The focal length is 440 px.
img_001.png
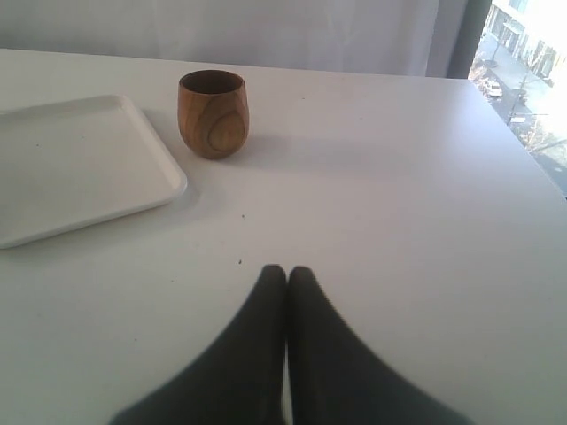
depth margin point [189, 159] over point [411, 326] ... 17.6 centimetres
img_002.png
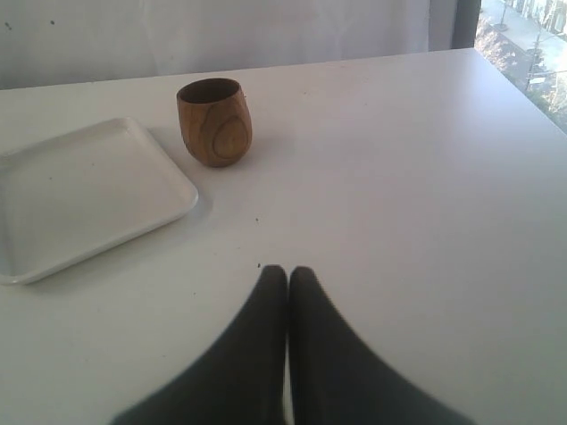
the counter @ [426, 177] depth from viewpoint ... 44.2 centimetres
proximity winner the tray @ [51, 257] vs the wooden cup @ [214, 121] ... the tray
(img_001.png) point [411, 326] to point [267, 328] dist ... 26.0 centimetres
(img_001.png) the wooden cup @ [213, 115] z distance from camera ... 46.4 centimetres
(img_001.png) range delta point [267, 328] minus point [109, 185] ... -35.5 centimetres
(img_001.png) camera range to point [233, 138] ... 48.6 centimetres
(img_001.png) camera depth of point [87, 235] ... 37.9 centimetres
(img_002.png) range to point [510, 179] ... 42.4 centimetres
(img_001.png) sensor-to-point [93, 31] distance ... 77.8 centimetres
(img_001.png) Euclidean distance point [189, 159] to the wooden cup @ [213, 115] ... 6.2 centimetres
